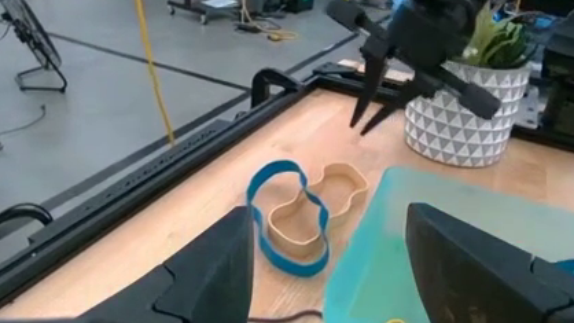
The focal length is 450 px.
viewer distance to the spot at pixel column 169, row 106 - 269.7 cm
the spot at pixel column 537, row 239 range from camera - 36.9 cm
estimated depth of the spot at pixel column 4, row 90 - 270.4 cm
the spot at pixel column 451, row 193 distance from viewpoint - 38.8 cm
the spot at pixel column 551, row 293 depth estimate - 6.3 cm
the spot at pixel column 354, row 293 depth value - 35.3 cm
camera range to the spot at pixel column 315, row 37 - 428.2 cm
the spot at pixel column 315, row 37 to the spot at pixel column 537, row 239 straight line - 411.5 cm
